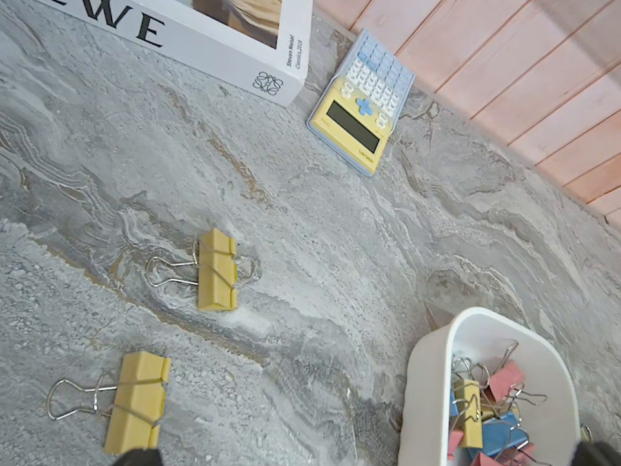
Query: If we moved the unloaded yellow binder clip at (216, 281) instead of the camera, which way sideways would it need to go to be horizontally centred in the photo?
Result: right
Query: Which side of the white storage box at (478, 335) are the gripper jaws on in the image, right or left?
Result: left
